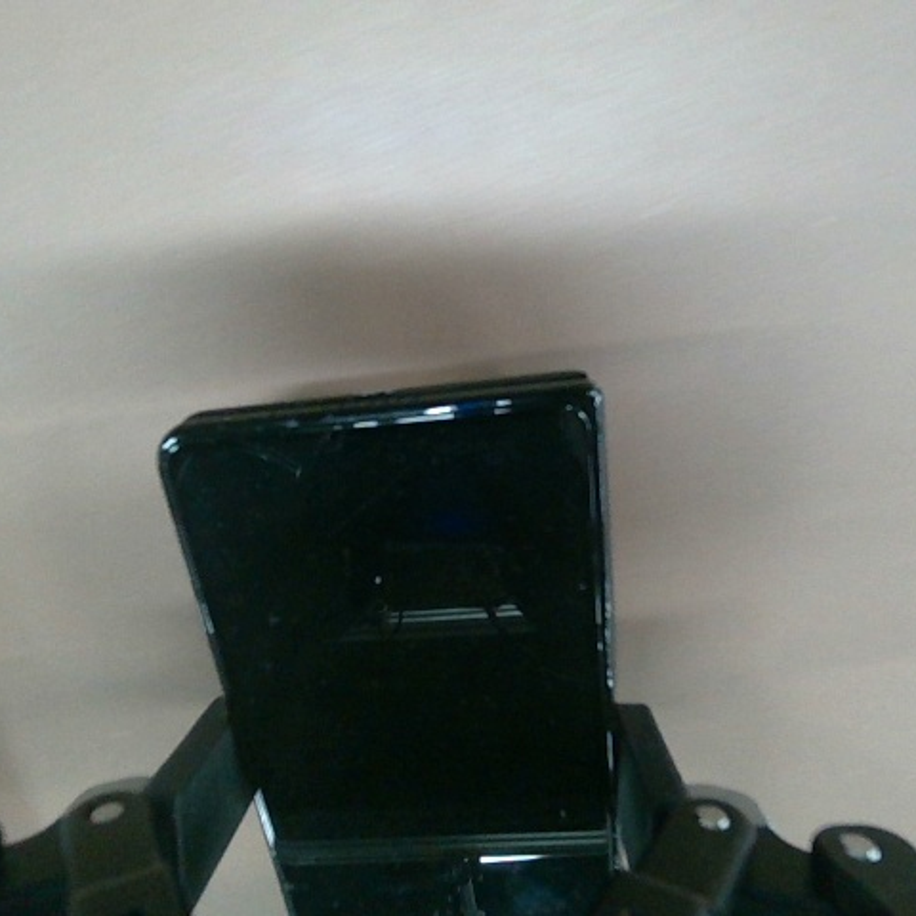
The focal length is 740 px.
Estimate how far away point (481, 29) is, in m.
0.143
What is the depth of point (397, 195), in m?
0.152
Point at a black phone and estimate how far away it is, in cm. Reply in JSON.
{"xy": [395, 548], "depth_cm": 12.2}
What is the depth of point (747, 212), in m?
0.154
